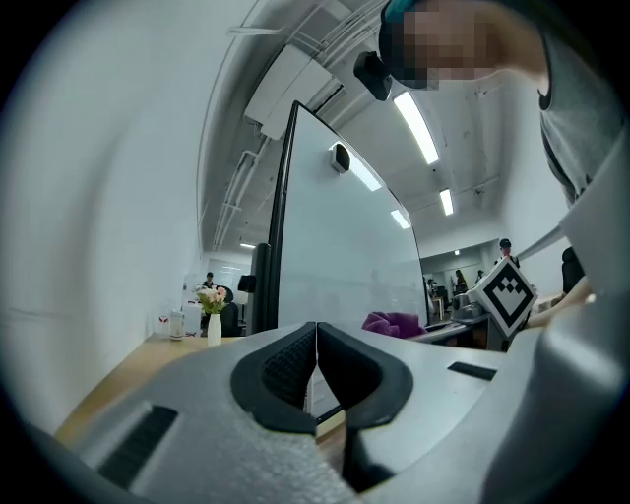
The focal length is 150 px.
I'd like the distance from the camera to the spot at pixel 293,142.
Somewhere near 330 millimetres.
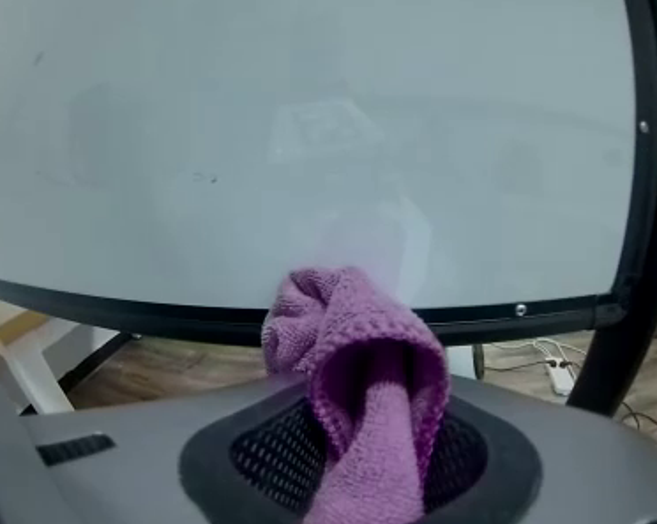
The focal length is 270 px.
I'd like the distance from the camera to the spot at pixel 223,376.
Somewhere near 1112 millimetres.
